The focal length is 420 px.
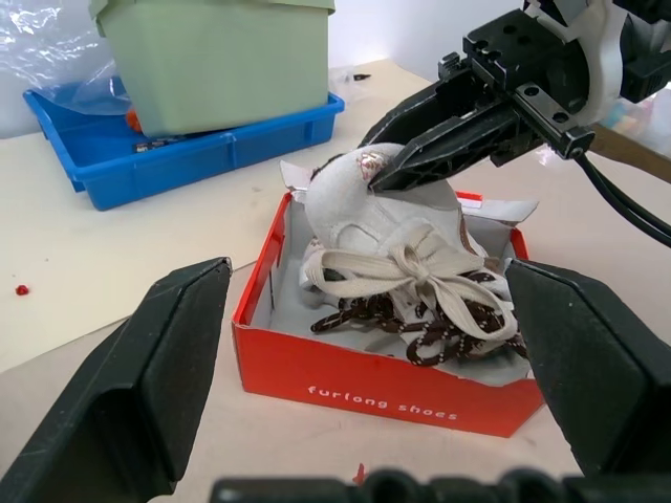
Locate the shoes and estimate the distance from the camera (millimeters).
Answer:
(392,245), 221 millimeters

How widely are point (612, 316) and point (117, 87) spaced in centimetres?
57.8

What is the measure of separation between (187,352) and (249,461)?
0.224 m

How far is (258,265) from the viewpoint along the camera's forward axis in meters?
0.278

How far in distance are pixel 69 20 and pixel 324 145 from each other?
0.341 m

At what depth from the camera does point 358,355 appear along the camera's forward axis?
0.818 feet

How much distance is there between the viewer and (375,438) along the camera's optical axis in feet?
0.918

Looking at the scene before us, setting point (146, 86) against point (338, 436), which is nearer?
point (338, 436)

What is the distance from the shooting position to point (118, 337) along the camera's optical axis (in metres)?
0.067

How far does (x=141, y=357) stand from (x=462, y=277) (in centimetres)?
19.1

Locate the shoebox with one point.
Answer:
(376, 394)

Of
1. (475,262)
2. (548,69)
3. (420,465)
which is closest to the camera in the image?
(548,69)

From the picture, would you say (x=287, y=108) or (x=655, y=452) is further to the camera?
(x=287, y=108)

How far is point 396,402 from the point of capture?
279 mm

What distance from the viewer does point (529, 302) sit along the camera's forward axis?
93 millimetres

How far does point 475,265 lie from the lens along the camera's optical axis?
0.229 metres

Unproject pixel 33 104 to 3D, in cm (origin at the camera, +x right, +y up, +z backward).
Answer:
(-35.5, 17.4, -47.7)

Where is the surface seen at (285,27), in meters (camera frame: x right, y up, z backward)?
(-0.059, 0.273, -0.496)

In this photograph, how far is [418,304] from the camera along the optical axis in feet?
0.803
